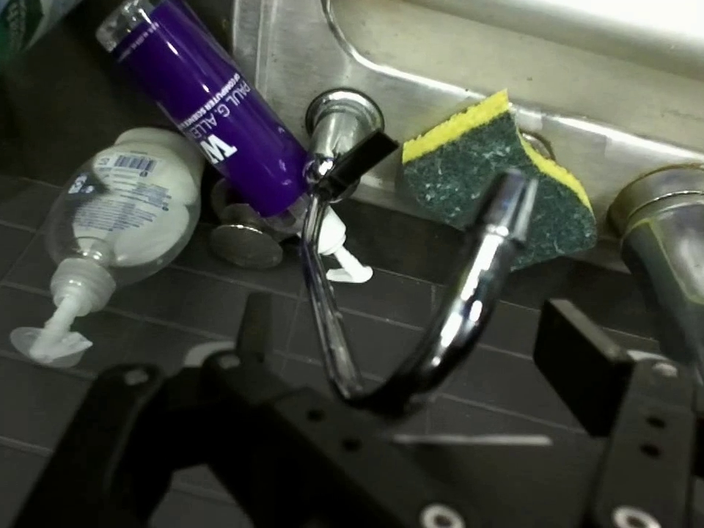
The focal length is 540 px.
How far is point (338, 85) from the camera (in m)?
0.310
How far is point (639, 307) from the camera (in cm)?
40.4
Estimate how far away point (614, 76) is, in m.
0.300
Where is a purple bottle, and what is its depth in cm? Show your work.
Position in the image: (154, 35)
Edges: (180, 129), (240, 74)
Size in the image = √((240 − 180)² + (129 − 74)²) = 81 px
Physical size ≈ 4.3 cm
Distance = focal length × physical size / size in the image = 540 × 4.3 / 81 = 28.7 cm
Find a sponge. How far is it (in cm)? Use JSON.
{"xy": [474, 145], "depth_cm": 28.7}
